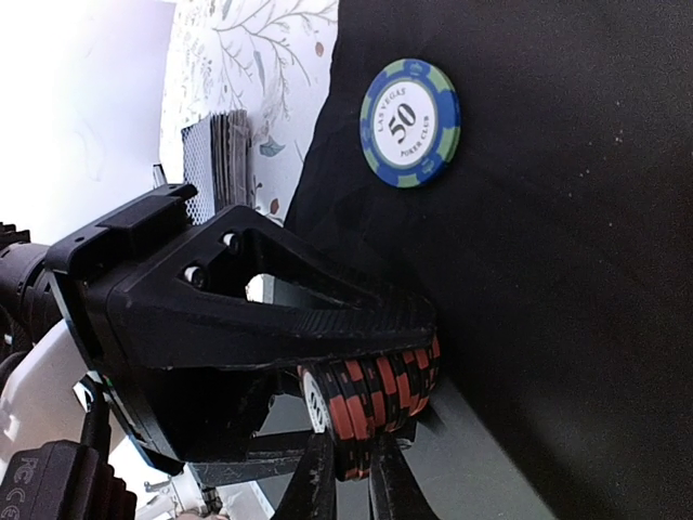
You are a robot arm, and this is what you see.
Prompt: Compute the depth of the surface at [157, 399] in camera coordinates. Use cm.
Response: Somewhere near 9.3 cm.

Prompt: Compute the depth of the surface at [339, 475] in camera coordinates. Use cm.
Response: Somewhere near 7.0 cm.

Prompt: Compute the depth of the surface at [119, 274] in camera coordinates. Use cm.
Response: Somewhere near 8.4 cm.

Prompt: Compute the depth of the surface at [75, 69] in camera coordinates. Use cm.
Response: Somewhere near 40.7 cm.

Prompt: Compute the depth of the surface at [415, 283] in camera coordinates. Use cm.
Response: Somewhere near 11.2 cm.

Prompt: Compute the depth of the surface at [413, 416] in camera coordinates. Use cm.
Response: Somewhere near 11.2 cm.

